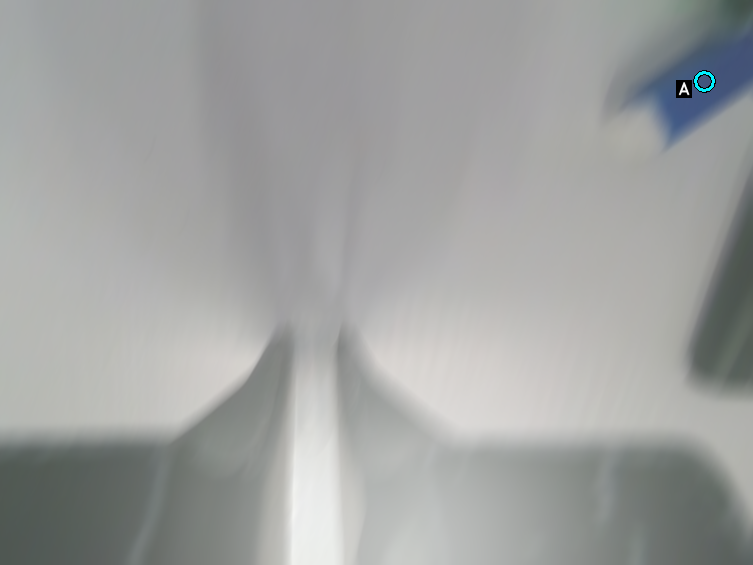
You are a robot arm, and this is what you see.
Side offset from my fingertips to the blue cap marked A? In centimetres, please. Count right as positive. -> 9.0
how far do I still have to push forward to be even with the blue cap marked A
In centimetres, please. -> 2.7
